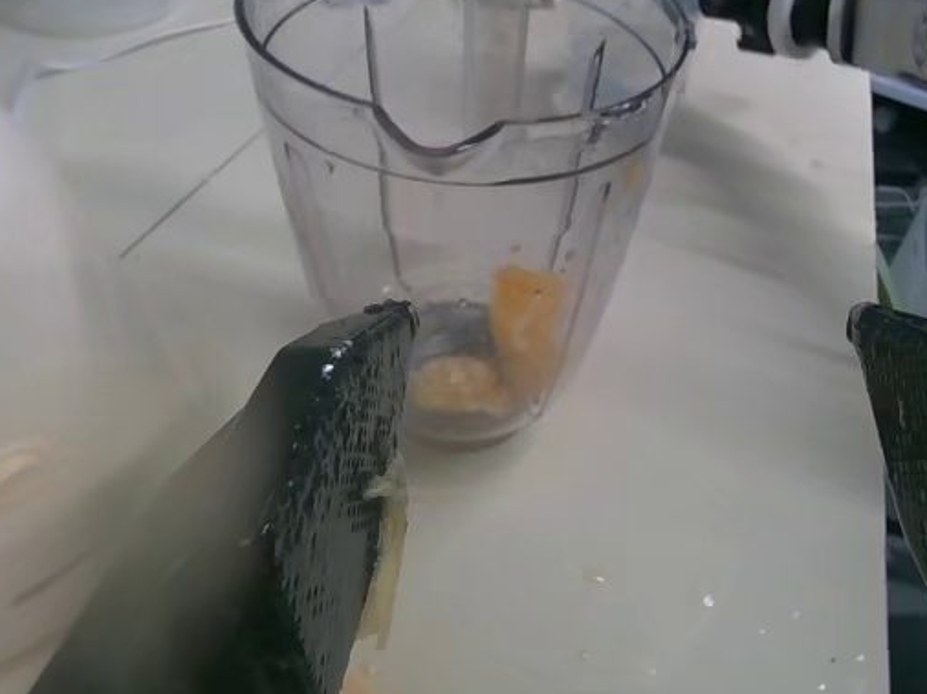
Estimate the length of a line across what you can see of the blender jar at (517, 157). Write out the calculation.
Physical size ≈ 10.9 cm
Endpoints: (290, 217), (663, 120)
Size in the image = √((663 - 290)² + (217 - 120)²) = 385 px
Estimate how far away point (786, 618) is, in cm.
27.0
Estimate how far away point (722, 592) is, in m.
0.274
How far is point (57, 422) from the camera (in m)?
0.207
